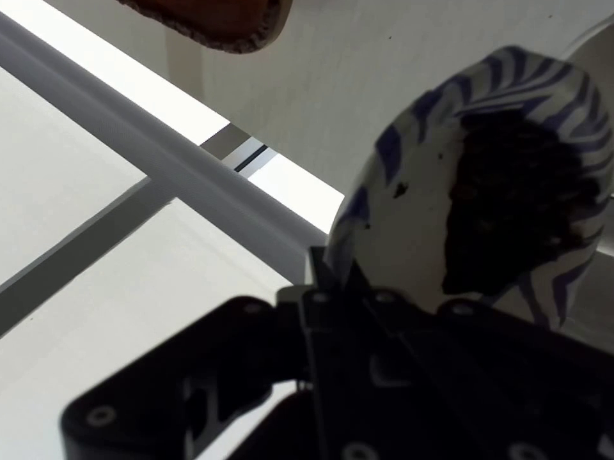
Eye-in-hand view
Give your best guess for how wide the brown-black beans at (518, 204) is. -> It's about 5.4 centimeters across.
What's the camera's distance to the brown-black beans at (518, 204)? -> Close to 18.1 centimeters.
